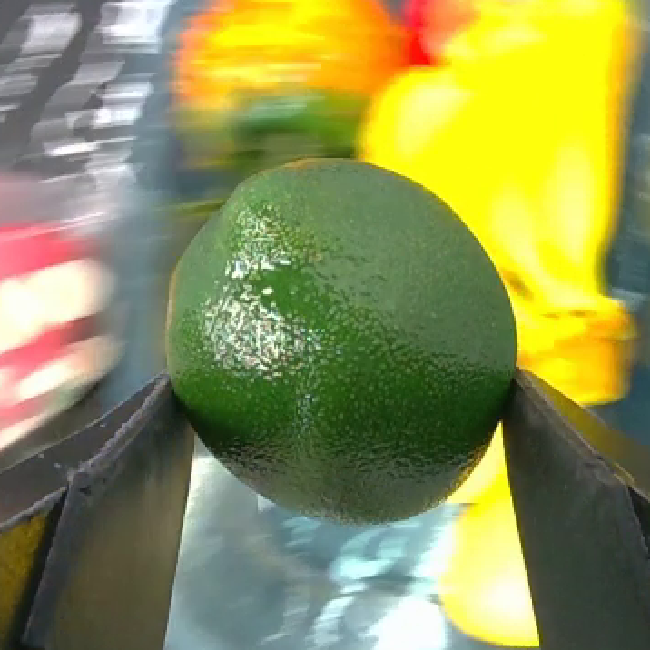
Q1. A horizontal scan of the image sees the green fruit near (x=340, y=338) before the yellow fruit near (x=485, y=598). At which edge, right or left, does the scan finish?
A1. right

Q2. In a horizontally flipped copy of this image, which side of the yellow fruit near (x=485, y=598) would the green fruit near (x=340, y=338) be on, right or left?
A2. right

